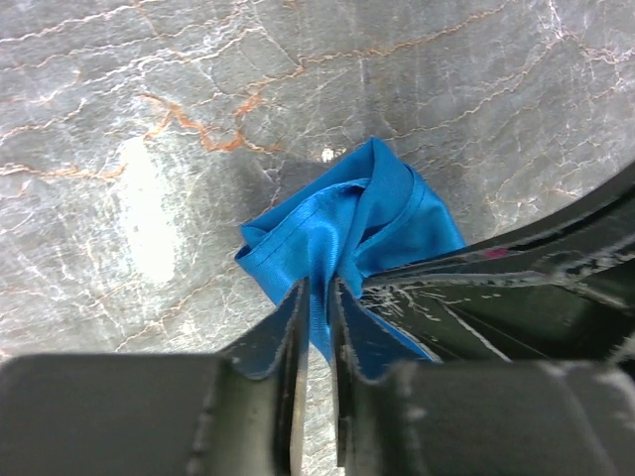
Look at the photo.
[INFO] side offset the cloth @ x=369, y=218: Right by 20 millimeters
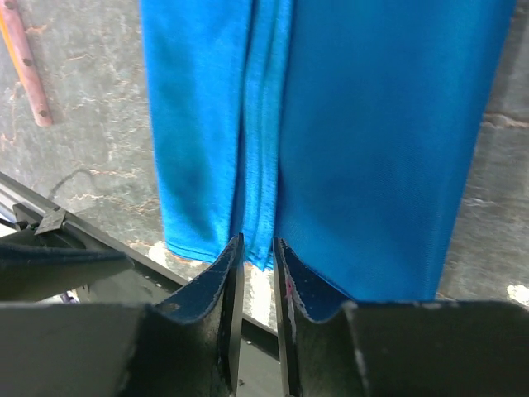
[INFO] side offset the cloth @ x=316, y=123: Right by 25 millimeters
